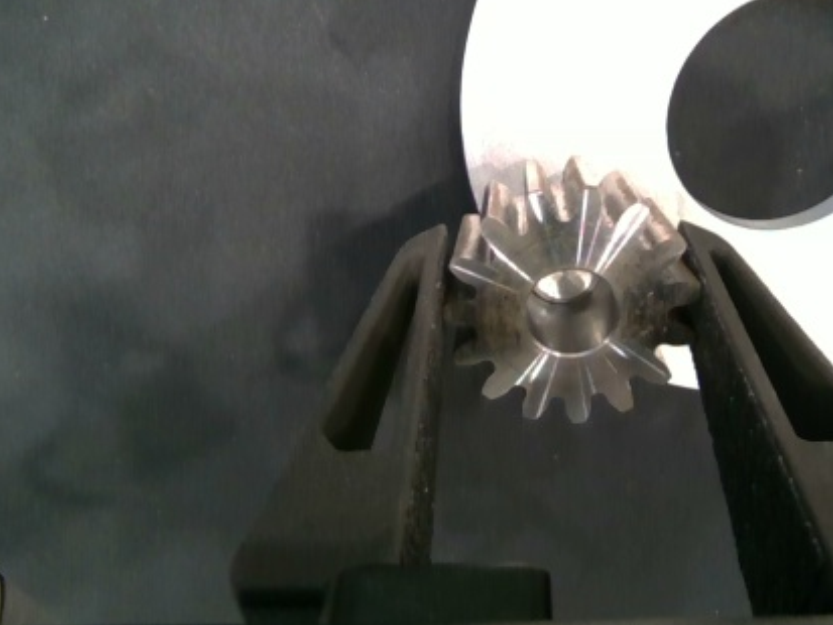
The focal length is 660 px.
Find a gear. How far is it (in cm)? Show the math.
Pixel: (569, 248)
Endpoints: (526, 416), (607, 175)
Apparent size = sqrt((607 - 526)^2 + (416 - 175)^2) = 254 px
Physical size: about 4.4 cm
Distance from the camera = focal length * physical size / apparent size = 660 * 4.4 / 254 = 11.4 cm
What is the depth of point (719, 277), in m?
0.101
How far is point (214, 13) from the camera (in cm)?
14.1
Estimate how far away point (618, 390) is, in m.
0.112
